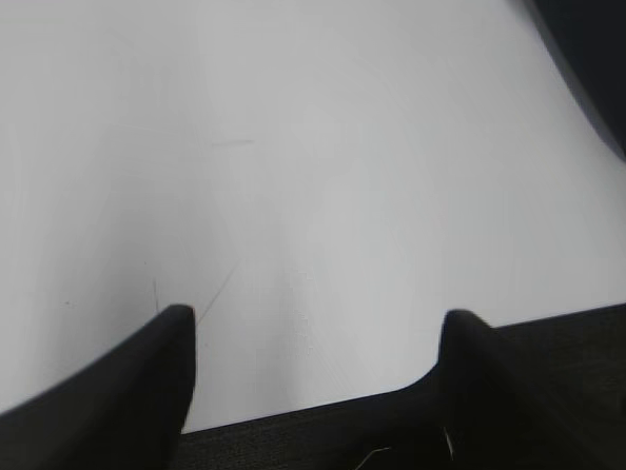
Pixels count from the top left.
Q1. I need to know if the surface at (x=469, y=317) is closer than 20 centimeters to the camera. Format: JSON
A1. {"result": true}

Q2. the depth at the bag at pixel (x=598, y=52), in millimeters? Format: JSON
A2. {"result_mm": 393}

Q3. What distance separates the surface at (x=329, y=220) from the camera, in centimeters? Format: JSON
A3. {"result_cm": 35.4}

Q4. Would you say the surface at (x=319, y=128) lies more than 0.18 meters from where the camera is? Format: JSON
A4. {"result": true}

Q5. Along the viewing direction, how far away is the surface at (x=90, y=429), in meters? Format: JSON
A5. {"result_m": 0.068}

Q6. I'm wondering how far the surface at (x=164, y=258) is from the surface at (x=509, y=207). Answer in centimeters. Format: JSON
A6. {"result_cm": 23.8}

